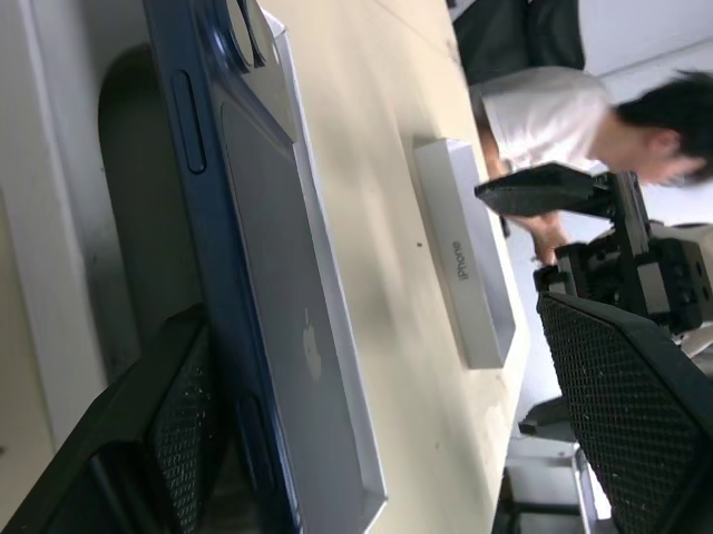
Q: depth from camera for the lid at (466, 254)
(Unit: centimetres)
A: It's roughly 34.6 cm from the lens.
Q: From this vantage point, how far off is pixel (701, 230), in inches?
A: I'd estimate 7.1 in.
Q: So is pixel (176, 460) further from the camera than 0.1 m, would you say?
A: nope
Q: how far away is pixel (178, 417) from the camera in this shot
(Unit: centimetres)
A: Estimated at 6.4 cm.
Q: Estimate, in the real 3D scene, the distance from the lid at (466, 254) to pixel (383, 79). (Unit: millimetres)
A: About 147 mm apart.
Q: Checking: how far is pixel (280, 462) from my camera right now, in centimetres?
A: Roughly 7.4 cm from the viewpoint.
